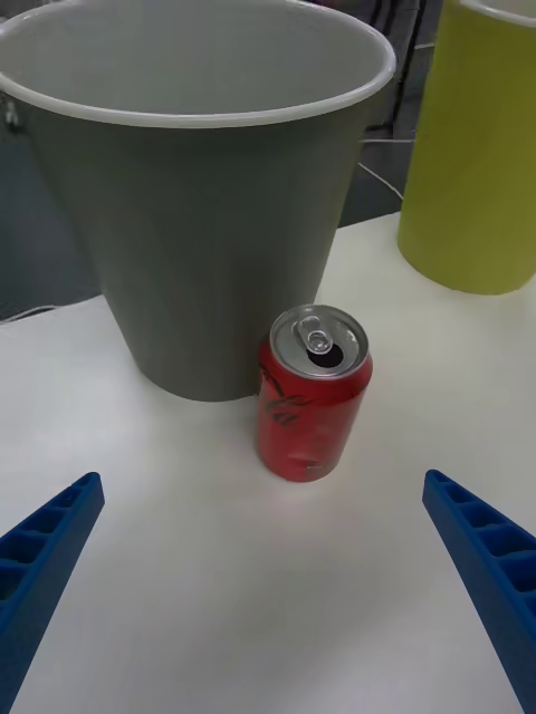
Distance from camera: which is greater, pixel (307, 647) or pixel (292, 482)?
Pixel (292, 482).
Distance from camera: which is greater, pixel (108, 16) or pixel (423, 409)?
Pixel (423, 409).
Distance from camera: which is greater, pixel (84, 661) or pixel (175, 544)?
Pixel (175, 544).
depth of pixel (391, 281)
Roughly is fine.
46 cm.
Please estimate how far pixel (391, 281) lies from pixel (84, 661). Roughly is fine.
41 cm.
